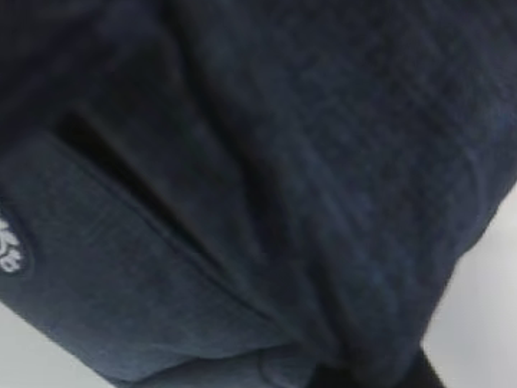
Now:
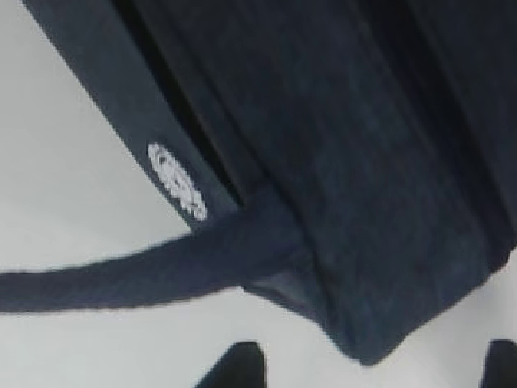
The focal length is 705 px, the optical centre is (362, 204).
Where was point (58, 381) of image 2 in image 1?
out of view
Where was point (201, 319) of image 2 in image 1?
out of view
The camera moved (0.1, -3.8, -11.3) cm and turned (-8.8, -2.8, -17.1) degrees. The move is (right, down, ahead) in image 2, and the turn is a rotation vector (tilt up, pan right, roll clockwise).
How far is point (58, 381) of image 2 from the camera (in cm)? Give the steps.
Same point in image 1: out of view, so can't triangulate
Estimated depth ≈ 32.9 cm
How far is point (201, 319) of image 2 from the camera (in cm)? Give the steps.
Same point in image 1: out of view, so can't triangulate
Estimated depth ≈ 34.3 cm
